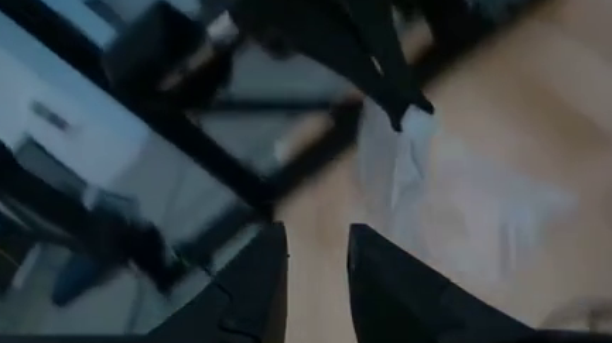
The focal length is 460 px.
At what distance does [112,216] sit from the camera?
2.445ft

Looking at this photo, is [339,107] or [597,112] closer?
[597,112]

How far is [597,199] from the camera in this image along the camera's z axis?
13.82 inches

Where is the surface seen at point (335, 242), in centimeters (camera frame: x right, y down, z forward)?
(3.3, 8.2, 54.1)

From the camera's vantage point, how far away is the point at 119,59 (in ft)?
0.608

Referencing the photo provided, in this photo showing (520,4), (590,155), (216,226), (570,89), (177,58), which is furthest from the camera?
(216,226)

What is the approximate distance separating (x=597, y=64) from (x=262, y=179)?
1.432ft

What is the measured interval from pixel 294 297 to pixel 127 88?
39.2cm

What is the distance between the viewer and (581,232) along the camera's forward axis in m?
0.344

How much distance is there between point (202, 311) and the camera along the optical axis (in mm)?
64

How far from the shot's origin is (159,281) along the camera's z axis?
2.579 ft

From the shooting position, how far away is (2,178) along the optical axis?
64.8 cm

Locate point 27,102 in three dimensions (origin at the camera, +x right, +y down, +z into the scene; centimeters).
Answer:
(-262.4, -65.2, 408.3)

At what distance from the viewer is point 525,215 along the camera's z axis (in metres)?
0.384

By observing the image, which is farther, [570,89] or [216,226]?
[216,226]

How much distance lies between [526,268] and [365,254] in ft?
1.026

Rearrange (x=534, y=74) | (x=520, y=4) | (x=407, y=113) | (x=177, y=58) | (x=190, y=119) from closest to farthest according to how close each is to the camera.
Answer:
1. (x=407, y=113)
2. (x=177, y=58)
3. (x=534, y=74)
4. (x=520, y=4)
5. (x=190, y=119)

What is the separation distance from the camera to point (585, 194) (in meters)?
0.359

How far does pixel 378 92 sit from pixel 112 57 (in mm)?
111

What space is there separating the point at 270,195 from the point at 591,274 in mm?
453

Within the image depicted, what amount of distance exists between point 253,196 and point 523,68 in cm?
39.2

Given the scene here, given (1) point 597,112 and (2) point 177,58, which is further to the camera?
(1) point 597,112

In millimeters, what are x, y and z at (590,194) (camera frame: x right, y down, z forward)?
(209, 17, 357)
